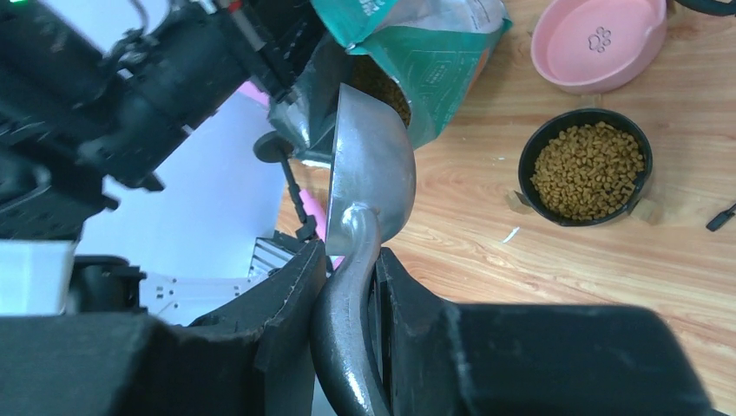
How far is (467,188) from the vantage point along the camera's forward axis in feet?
1.766

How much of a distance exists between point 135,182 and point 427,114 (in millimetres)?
276

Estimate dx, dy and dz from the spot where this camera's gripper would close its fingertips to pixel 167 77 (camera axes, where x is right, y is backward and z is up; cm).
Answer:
(-10.8, -6.5, 9.2)

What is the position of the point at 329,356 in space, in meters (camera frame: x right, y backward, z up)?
(-0.009, -0.092, -0.038)

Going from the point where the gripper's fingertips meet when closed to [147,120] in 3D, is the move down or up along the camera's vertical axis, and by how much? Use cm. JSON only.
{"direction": "up", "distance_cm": 6.8}

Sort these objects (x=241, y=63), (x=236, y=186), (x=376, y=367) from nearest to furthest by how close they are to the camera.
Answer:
(x=376, y=367), (x=241, y=63), (x=236, y=186)

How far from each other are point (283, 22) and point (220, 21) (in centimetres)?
6.3

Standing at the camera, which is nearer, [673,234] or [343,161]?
[343,161]

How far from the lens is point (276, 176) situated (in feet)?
3.059

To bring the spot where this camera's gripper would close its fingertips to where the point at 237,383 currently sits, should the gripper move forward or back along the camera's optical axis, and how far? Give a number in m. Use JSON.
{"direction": "back", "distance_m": 0.094}

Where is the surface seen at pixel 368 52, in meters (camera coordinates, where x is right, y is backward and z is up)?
(0.003, -0.292, 0.120)

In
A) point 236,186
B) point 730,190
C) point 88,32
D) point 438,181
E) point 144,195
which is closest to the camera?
point 730,190

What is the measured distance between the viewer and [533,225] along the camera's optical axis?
0.467m

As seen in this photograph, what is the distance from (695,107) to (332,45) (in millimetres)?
367

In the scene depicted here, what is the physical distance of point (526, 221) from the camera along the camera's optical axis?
1.553 feet

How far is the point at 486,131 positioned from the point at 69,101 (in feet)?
1.557

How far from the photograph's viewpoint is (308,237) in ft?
2.451

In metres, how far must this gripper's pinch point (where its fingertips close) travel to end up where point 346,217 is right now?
0.014

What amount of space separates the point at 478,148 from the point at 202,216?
1.991 ft

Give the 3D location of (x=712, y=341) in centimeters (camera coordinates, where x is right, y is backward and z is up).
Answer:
(31.9, -33.9, -12.4)

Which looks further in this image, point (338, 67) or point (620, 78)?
point (620, 78)

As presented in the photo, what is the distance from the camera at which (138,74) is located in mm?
211

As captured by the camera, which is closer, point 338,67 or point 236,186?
point 338,67

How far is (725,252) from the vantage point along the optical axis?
0.341m

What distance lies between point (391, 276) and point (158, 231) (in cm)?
79.4

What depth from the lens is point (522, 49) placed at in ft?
1.670

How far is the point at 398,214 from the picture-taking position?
166 mm
